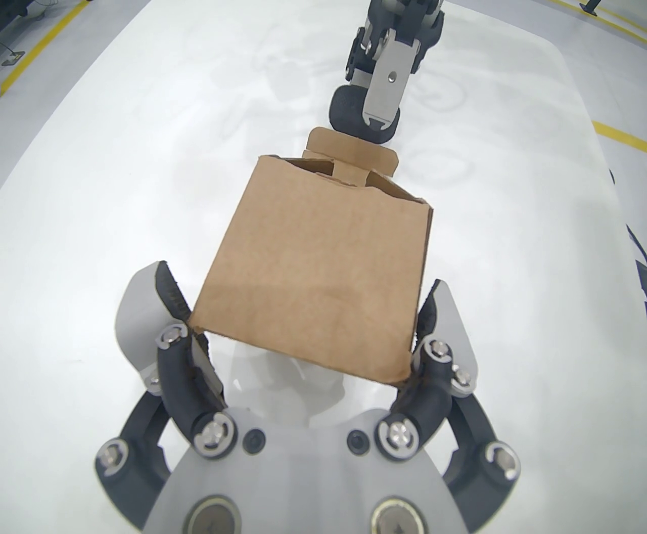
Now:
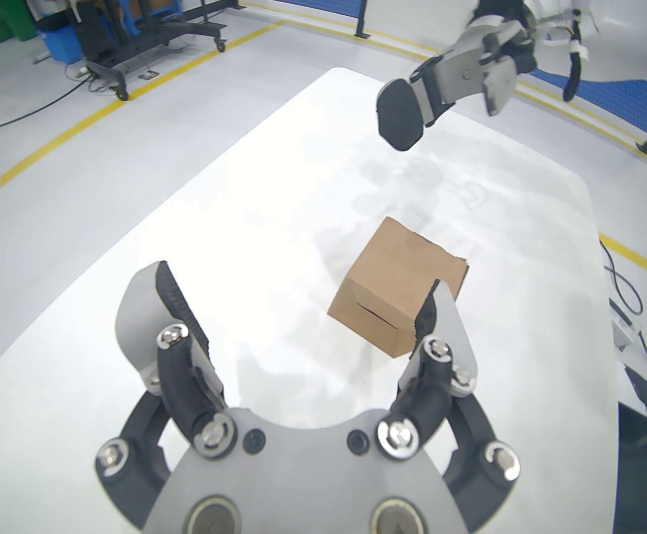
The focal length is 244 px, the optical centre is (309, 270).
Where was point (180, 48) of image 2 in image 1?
[41, 13]
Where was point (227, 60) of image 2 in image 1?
[99, 7]
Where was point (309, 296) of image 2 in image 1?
hidden
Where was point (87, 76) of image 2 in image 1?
out of view
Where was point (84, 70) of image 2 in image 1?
out of view
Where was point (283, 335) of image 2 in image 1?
hidden
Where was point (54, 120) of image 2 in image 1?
out of view
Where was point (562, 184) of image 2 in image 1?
[544, 55]
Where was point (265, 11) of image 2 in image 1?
out of view
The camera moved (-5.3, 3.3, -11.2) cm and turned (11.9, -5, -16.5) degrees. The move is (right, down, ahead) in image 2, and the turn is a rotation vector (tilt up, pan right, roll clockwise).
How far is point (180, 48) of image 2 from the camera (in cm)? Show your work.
In image 1: (41, 13)
Lens distortion: too large to triangulate
Depth by eye ~ 187.2 cm
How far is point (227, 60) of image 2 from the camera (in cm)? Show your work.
In image 1: (99, 7)
Lens distortion: too large to triangulate
Depth by eye ~ 180.7 cm
